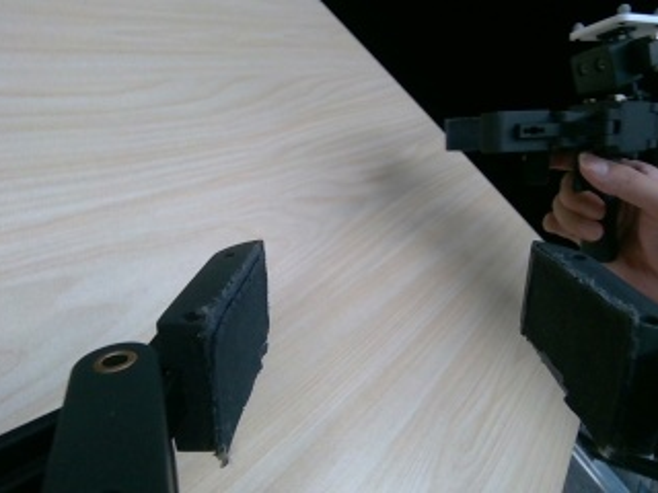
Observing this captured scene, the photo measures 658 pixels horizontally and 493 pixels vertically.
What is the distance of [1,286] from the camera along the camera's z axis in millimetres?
185

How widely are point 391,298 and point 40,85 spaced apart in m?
0.241

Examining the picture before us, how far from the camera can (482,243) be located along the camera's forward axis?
1.348 feet

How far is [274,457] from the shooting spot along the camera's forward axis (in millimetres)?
199

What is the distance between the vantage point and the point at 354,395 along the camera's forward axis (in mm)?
239

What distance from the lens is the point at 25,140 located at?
0.754 ft

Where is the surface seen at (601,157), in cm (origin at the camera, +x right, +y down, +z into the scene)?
(17.6, -5.8, 27.6)

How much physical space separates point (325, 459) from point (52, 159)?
20.0cm

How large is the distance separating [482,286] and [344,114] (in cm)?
20.0

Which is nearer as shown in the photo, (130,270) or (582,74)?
(130,270)

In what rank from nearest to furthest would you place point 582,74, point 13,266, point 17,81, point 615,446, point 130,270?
point 615,446 < point 13,266 < point 130,270 < point 17,81 < point 582,74

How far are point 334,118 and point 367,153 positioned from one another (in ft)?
0.145

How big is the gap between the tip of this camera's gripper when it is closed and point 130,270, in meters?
0.152

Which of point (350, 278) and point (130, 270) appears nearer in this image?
point (130, 270)

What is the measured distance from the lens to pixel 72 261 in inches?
8.10

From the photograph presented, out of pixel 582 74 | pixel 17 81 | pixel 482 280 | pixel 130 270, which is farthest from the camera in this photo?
pixel 482 280

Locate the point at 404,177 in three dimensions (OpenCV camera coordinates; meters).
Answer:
(0.069, -0.063, 0.406)

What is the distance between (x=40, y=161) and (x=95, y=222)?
1.67 inches

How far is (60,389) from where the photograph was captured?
0.573 ft

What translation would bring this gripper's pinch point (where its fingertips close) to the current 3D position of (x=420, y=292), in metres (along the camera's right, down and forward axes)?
(0.049, 0.026, 0.206)

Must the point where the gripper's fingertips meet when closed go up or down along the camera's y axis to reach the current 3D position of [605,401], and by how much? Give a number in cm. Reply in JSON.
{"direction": "down", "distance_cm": 1.8}

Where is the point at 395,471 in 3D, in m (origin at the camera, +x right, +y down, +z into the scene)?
(0.034, 0.115, 0.224)

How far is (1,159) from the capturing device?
21.7 cm

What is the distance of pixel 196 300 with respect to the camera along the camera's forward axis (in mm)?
75

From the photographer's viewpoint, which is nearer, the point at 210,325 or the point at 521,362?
the point at 210,325

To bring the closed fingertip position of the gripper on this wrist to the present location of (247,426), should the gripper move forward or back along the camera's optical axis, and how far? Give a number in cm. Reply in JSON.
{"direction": "forward", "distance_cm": 8.8}

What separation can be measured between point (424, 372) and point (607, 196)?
0.587 feet
